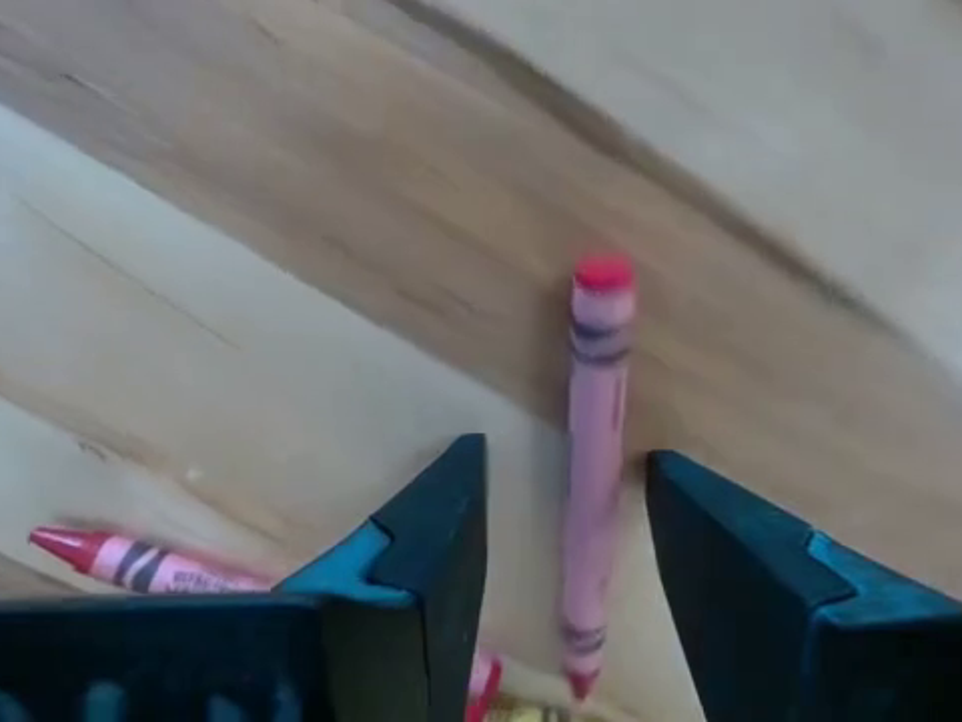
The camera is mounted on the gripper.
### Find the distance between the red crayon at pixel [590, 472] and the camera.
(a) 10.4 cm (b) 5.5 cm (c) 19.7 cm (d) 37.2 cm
(a)

